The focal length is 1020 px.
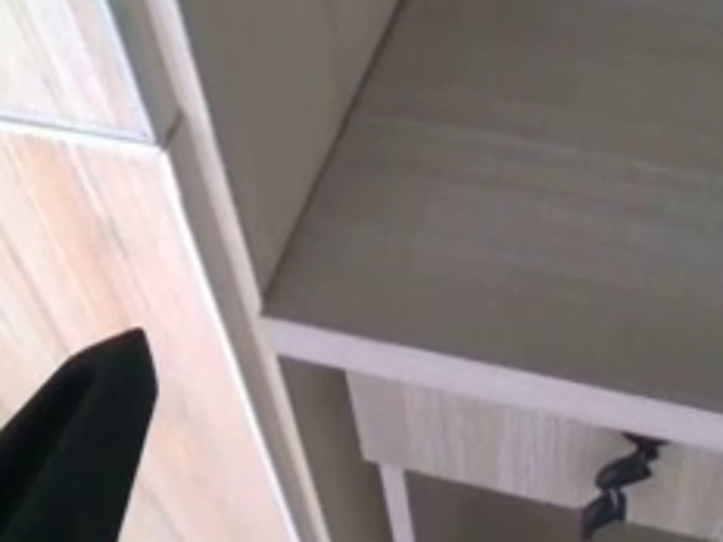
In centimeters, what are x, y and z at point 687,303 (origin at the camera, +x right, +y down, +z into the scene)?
(13.3, 1.3, 40.9)

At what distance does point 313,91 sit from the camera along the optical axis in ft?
1.42

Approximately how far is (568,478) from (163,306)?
198 millimetres

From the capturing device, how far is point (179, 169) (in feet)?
1.12

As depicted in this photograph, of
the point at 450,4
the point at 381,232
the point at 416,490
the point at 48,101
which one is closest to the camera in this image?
the point at 48,101

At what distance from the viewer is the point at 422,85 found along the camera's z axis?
1.619 feet

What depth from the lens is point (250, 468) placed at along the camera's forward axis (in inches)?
19.80

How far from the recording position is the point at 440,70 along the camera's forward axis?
498mm

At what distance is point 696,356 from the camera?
39.5 cm

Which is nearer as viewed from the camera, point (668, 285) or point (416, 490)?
point (668, 285)

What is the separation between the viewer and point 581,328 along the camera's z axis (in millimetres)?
407

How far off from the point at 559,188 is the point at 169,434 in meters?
0.22

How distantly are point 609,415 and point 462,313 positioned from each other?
0.07m

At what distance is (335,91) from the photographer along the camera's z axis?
1.506ft

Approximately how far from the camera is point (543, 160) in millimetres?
460

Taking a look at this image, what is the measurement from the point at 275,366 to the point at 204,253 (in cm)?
8.9

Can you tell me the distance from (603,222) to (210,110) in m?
0.18

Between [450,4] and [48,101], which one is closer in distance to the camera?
[48,101]

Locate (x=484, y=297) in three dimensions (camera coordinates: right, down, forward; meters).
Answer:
(0.051, 0.011, 0.420)

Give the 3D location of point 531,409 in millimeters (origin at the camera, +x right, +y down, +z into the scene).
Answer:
(72, 59, 426)

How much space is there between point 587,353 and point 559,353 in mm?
11

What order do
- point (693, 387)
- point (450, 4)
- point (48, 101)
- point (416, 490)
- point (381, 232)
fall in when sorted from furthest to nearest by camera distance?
point (416, 490) > point (450, 4) > point (381, 232) > point (693, 387) > point (48, 101)
